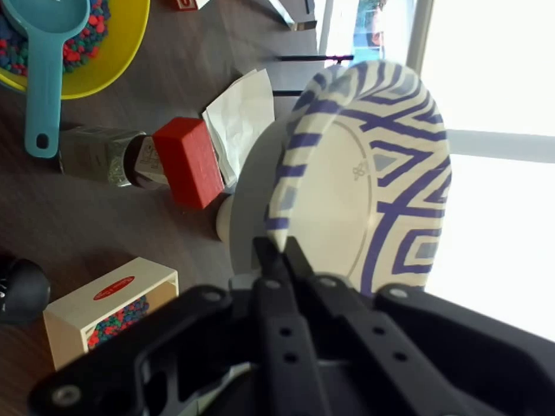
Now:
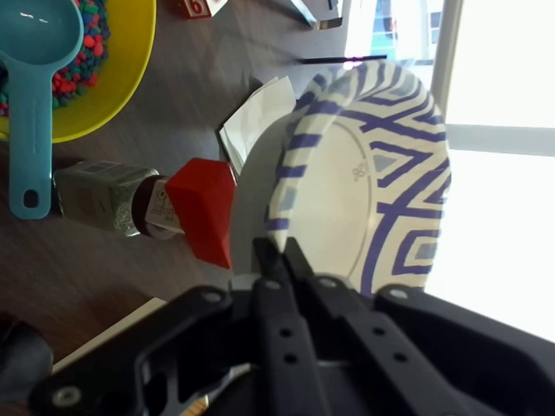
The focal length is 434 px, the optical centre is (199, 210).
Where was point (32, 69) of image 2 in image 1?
[47, 36]
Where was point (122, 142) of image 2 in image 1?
[115, 114]
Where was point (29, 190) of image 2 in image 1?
[41, 134]
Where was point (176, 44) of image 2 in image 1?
[166, 31]
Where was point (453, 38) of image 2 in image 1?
[421, 48]
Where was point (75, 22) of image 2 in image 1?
[83, 1]
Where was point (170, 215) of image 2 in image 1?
[156, 163]
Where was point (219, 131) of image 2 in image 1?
[202, 113]
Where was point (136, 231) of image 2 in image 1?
[127, 182]
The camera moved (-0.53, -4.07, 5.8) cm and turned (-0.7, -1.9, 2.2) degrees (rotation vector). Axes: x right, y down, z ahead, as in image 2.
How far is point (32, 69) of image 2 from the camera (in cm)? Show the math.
In image 1: (47, 36)
Lens distortion: small
Without the rotation = (47, 36) rotated by (0.7, 1.9, -2.2) degrees = (56, 37)
Parallax in y = 37 - 69 = -32 px
Pixels from centre = 37 - 210 = -173 px
Depth = (focal length * move down - pixels from centre * move ahead) / parallax = (434 * (-4.07) - (-173) * 5.8) / (-32) = (-1766.38 - (-1003.4)) / (-32) = -762.98 / (-32) = 23.8 cm
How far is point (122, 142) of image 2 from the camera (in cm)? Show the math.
In image 1: (115, 114)
Lens distortion: small
Without the rotation = (115, 114) rotated by (0.7, 1.9, -2.2) degrees = (126, 112)
Parallax in y = 112 - 142 = -30 px
Pixels from centre = 112 - 210 = -98 px
Depth = (focal length * move down - pixels from centre * move ahead) / parallax = (434 * (-4.07) - (-98) * 5.8) / (-30) = (-1766.38 - (-568.4)) / (-30) = -1197.98 / (-30) = 39.9 cm
